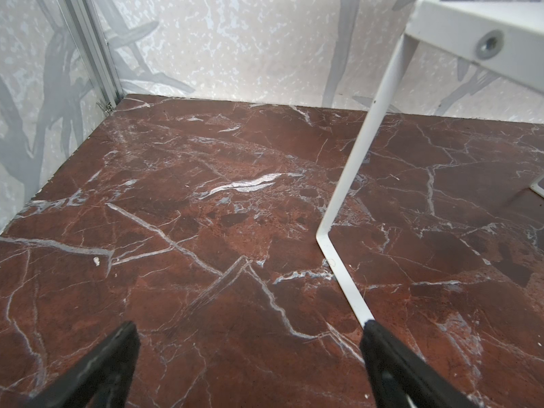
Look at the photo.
- If I'm looking through this camera, how far away is pixel column 407, row 124?
- It's roughly 38 centimetres from the lens.
- If I'm looking through this camera, how far away is pixel column 35, row 379?
- It's roughly 13 centimetres from the lens.
- If I'm looking through this camera, how far away is pixel column 476, row 265?
- It's roughly 22 centimetres from the lens.
- If I'm looking through this camera, how far away is pixel column 86, row 260?
- It's roughly 18 centimetres from the lens.
- If I'm looking through this camera, how far away is pixel column 457, row 153?
- It's roughly 34 centimetres from the lens.
- If I'm looking through this camera, how far away is pixel column 503, row 312?
- It's roughly 20 centimetres from the lens.
- depth of pixel column 322, row 45
- 37 centimetres, roughly.
- Using depth, how far is pixel column 86, row 260 from pixel column 476, row 265?
- That's roughly 34 centimetres.
